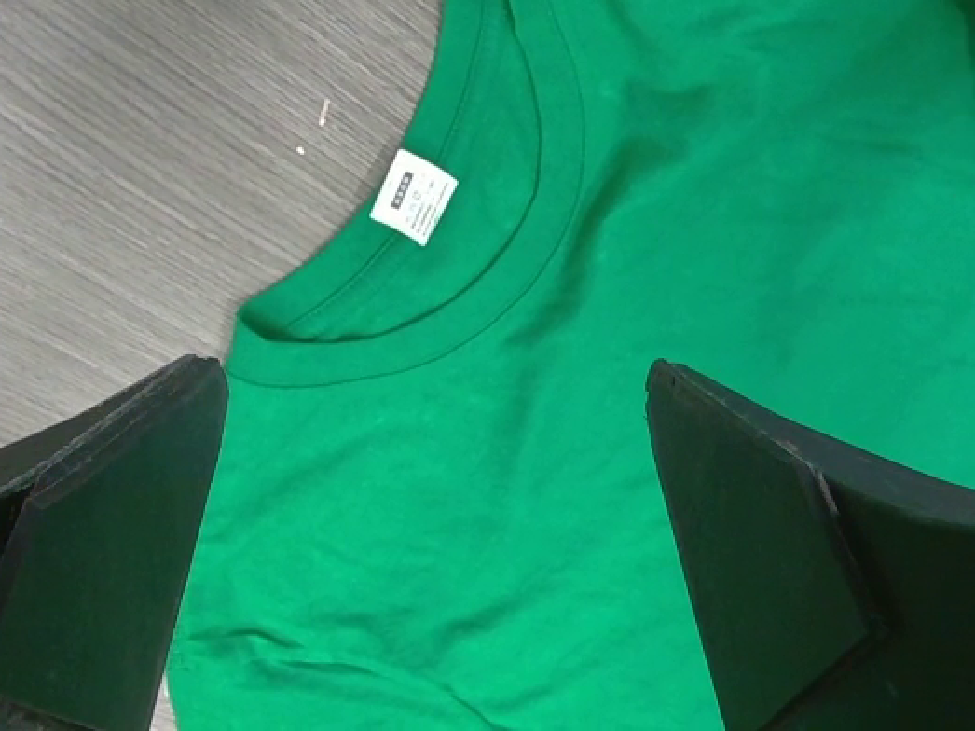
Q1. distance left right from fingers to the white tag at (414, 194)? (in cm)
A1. Left 1.0cm.

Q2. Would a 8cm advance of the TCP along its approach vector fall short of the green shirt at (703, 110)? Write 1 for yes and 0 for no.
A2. 1

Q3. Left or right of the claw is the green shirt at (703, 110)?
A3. Right.

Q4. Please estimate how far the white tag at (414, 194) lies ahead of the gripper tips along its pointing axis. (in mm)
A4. 134mm.

